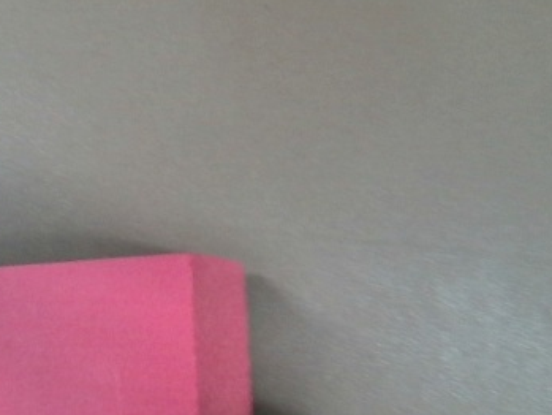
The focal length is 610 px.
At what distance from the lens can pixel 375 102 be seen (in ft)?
0.684

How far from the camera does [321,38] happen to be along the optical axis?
0.691ft

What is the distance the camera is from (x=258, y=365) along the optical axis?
0.640 feet

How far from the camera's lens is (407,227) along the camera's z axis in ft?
0.668

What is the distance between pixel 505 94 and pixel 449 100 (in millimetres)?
18

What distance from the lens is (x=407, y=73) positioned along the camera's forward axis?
0.211 m

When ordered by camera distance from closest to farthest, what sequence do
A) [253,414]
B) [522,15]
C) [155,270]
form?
[155,270]
[253,414]
[522,15]

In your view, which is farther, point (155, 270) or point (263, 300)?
point (263, 300)

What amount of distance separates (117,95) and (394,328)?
11.9 cm

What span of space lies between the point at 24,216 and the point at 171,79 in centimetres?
6.7

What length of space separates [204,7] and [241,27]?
14 millimetres

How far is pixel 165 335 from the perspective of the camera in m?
0.134

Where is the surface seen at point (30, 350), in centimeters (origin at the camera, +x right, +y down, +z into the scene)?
(-5.7, 3.3, 13.4)

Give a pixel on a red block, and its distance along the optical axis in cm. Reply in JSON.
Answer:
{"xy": [100, 385], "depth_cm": 13.2}

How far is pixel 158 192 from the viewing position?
0.658 ft

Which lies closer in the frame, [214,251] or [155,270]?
[155,270]

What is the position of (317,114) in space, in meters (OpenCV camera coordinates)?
(0.013, -0.030, 0.207)

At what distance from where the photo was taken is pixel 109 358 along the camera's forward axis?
0.437 ft
